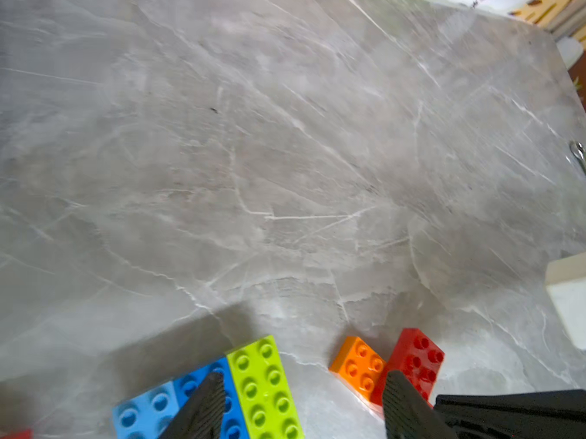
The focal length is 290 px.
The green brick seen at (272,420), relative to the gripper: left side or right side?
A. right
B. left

B.

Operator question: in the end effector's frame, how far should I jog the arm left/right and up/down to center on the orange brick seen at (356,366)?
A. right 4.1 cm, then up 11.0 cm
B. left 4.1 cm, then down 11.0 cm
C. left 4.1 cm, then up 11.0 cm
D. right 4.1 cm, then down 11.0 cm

D.

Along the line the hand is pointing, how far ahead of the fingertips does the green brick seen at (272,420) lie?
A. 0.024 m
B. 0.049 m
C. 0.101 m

B.

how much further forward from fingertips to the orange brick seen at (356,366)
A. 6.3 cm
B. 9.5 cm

B.

